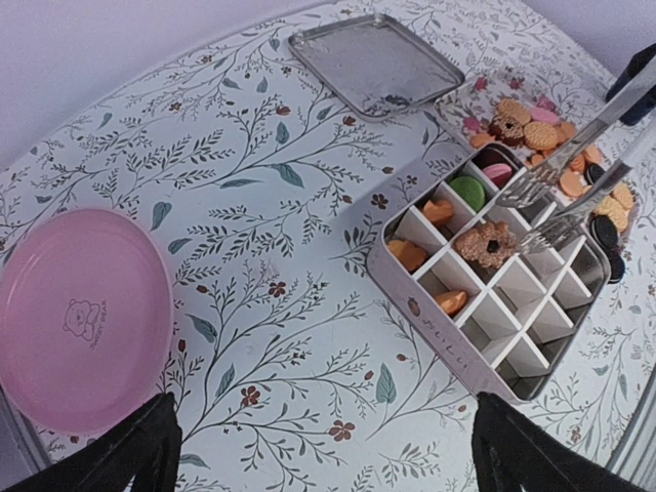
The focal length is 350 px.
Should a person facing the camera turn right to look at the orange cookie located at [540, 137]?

no

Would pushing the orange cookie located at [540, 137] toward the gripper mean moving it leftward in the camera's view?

yes

